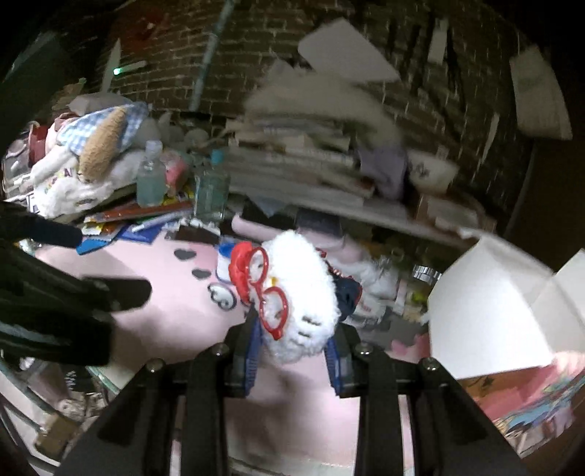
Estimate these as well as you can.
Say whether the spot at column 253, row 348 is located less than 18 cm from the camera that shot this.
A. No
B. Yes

B

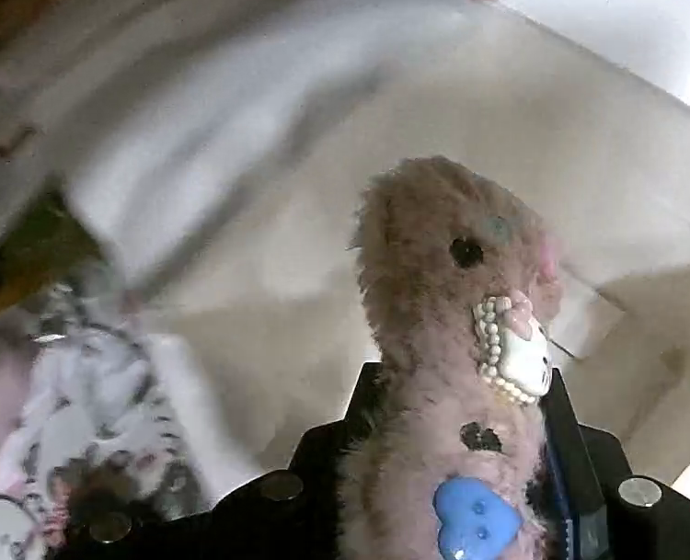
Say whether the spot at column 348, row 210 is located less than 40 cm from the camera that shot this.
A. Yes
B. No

A

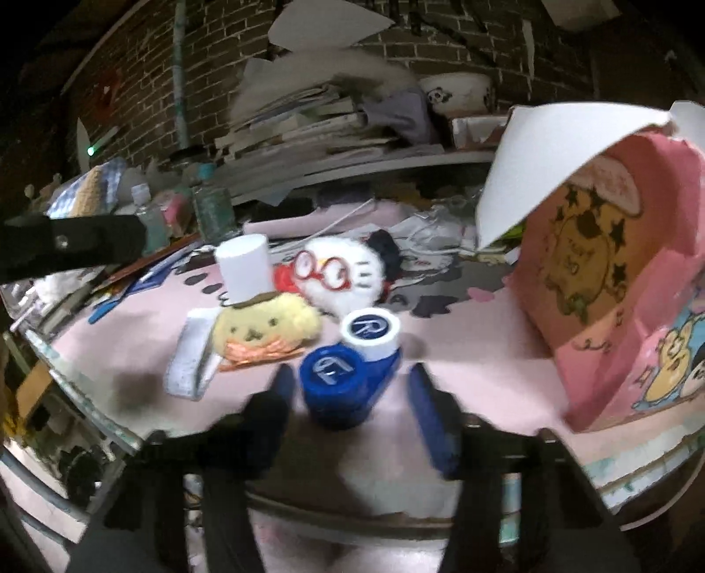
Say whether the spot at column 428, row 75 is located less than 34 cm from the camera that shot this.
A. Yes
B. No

B

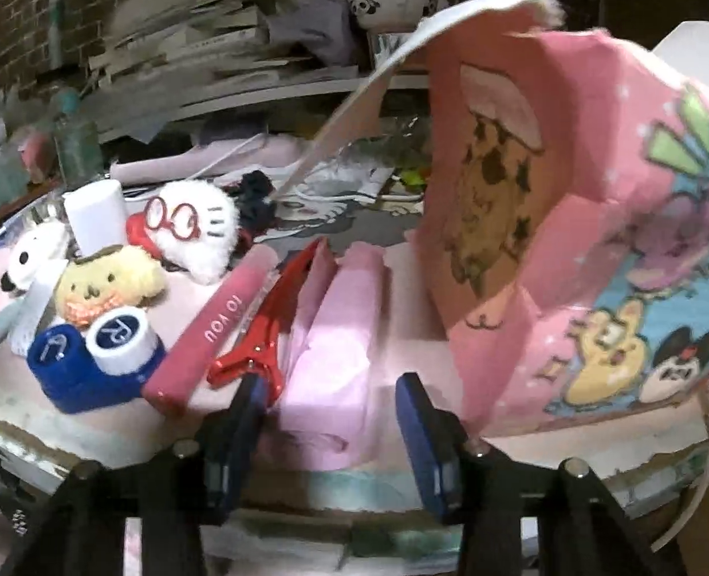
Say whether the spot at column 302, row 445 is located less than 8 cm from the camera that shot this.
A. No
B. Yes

A

